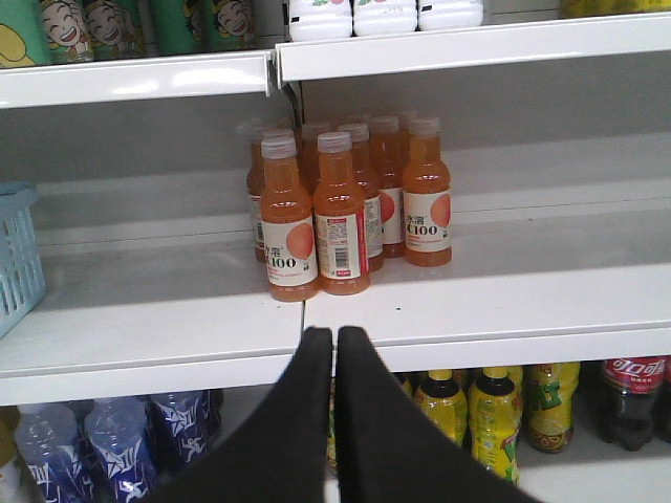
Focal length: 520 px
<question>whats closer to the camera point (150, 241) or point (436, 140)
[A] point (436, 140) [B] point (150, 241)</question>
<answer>A</answer>
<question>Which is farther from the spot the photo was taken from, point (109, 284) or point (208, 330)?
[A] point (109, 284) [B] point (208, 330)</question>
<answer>A</answer>
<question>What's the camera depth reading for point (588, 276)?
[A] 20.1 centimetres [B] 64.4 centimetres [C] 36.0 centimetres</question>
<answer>B</answer>
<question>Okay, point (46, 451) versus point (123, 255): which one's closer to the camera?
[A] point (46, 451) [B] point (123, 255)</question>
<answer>A</answer>
